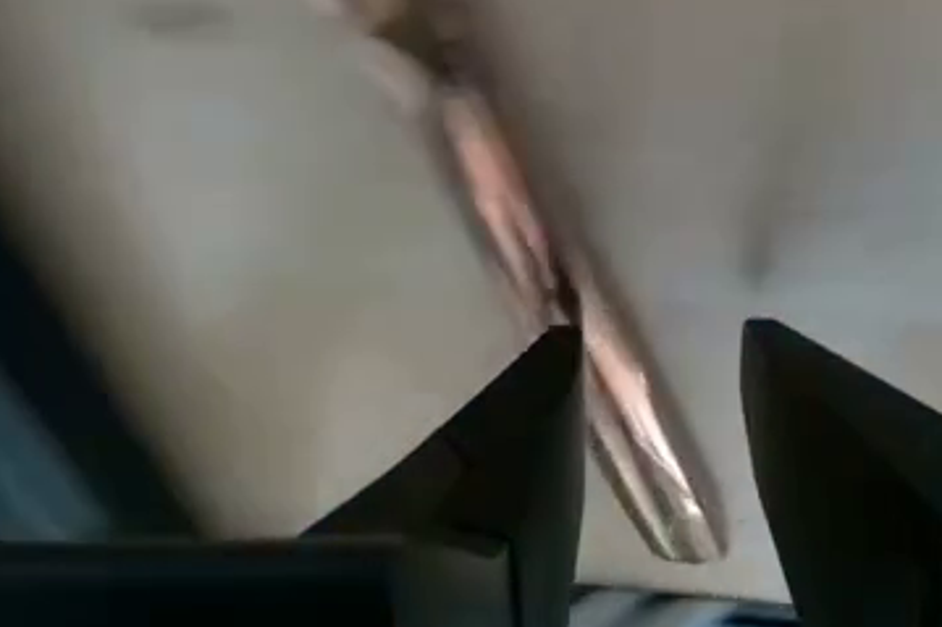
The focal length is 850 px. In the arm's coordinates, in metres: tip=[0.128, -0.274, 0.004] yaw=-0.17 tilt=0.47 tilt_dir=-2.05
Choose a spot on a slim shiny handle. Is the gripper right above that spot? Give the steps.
Slim shiny handle: pixel (520, 234)
Where the gripper would land: (660, 304)
Error right in the picture ~ -0.019 m
Error up in the picture ~ 0.010 m
Picture right, in the arm's axes = (cos(yaw), sin(yaw)) = (cos(-0.17), sin(-0.17)) = (0.986, -0.169)
Picture up, in the arm's axes = (-sin(yaw), cos(yaw)) = (0.169, 0.986)
Move = error right * picture right + error up * picture up = -0.019 * (0.986, -0.169) + 0.010 * (0.169, 0.986) = (-0.017, 0.013) m
Target = tip + move = (0.128, -0.274) + (-0.017, 0.013) = (0.111, -0.261) m
Length of the move = sqrt((-0.017)**2 + 0.013**2) = 0.021 m
Lined up (within 0.02 m)? 0.021 >= 0.02, so no
